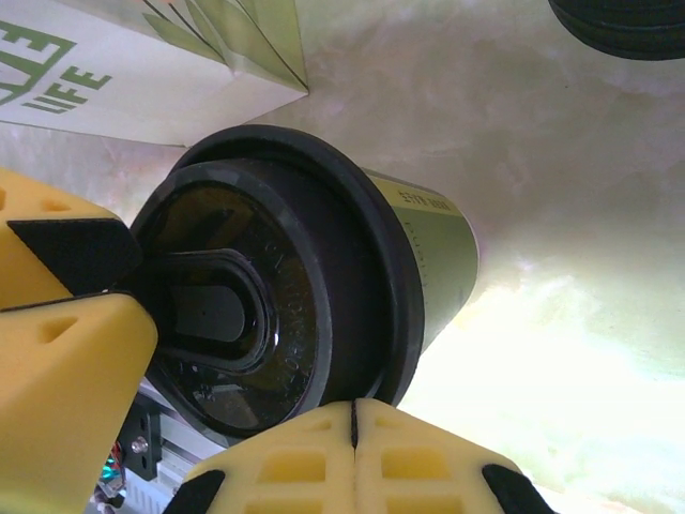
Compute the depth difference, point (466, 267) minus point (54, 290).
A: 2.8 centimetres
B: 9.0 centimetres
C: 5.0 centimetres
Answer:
C
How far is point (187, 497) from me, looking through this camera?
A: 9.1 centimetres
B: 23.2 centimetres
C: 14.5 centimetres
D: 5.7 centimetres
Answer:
D
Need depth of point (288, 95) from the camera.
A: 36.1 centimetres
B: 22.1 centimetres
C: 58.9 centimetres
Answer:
B
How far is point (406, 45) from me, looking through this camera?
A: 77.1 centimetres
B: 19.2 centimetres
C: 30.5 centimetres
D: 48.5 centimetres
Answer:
B
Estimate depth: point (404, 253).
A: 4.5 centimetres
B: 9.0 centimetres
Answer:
B
